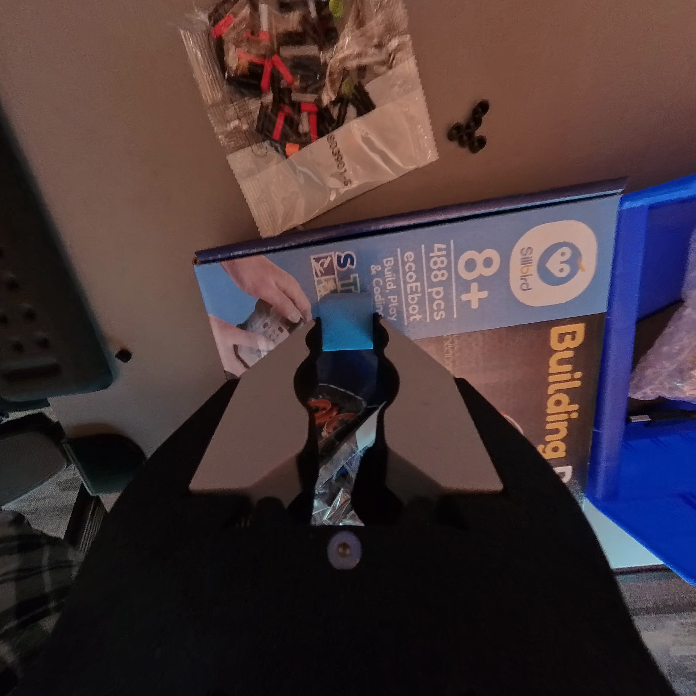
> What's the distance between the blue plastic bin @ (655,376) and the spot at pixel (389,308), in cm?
About 19.5 centimeters.
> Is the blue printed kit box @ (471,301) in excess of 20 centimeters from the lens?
No.
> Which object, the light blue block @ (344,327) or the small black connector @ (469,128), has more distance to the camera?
The small black connector.
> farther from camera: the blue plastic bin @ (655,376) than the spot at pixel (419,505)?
Yes.
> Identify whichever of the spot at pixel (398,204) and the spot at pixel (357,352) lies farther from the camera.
The spot at pixel (398,204).
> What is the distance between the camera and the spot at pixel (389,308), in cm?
About 16.4 centimeters.
